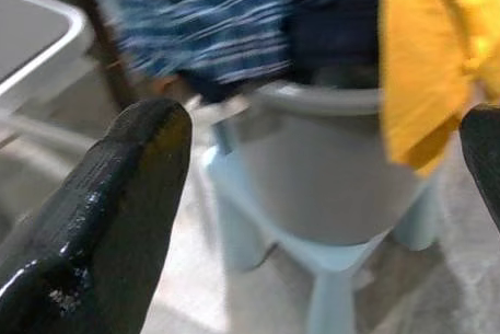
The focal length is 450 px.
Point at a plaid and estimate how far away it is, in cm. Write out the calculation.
Pixel: (206, 8)
Edge pixels: (121, 2), (289, 9)
Span in the image = √((289 − 121)² + (9 − 2)²) = 168 px
Real span ≈ 13.3 cm
Depth = focal length × real span ÷ span in the image = 450 × 13.3 ÷ 168 = 35.6 cm
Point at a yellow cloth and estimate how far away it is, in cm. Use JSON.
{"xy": [461, 24], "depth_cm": 34.4}
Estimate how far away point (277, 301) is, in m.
0.844
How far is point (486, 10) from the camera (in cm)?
33.2
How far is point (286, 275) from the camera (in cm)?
88.1
